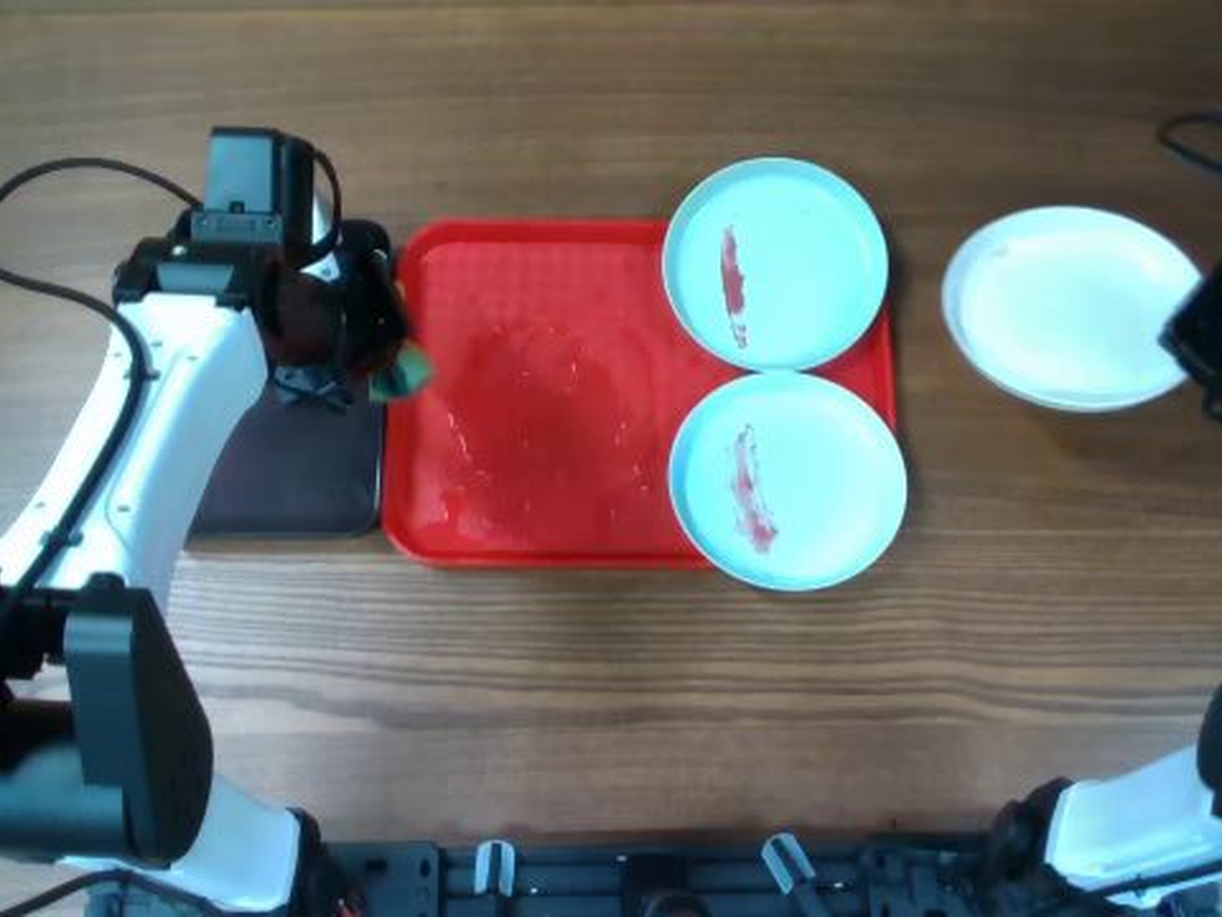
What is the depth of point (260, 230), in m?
0.638
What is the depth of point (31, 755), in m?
0.450
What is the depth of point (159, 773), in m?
0.445
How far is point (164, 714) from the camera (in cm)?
44.9
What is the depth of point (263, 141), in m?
0.638
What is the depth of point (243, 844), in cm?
61.3
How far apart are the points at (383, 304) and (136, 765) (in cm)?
38.2
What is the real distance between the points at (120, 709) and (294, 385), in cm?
36.5
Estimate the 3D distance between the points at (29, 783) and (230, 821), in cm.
16.0
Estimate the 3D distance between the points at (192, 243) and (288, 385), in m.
0.183
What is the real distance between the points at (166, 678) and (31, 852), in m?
0.090
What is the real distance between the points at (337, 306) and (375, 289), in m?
0.041
